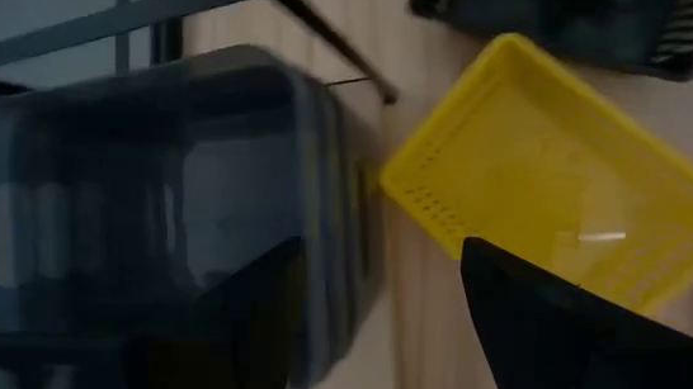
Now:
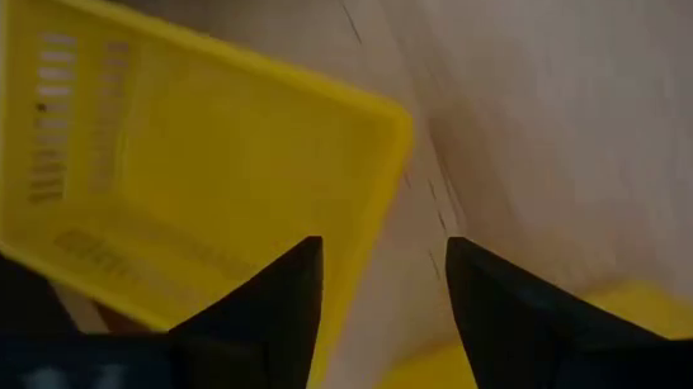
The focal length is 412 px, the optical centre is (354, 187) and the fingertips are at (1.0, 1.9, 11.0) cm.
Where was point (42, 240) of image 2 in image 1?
[404, 189]
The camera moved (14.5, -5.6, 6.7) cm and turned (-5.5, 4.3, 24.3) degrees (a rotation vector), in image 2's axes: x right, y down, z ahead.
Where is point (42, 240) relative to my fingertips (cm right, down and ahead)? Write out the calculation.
Same point in image 1: (404, 189)
Lens distortion: small
With the camera's turn undone = (404, 189) rotated by (5.5, -4.3, -24.3) degrees = (362, 136)
Parallax in x = 362 − 42 = 320 px
Pixels from centre = 362 − 354 = 8 px
Depth = (focal length × move right − pixels from centre × move ahead) / parallax = (412 × 14.5 − 8 × 6.7) / 320 = (5974 − 53.6) / 320 = 5920.4 / 320 = 18.5 cm
Right of the camera ≈ -14.2 cm
Down from the camera ≈ 2.4 cm
Offset = (right, down, depth) − fingertips = (-14.2, 2.4, 18.5) − (1.0, 1.9, 11.0) = (-15.2, 0.5, 7.5) cm
Between the fingers? no
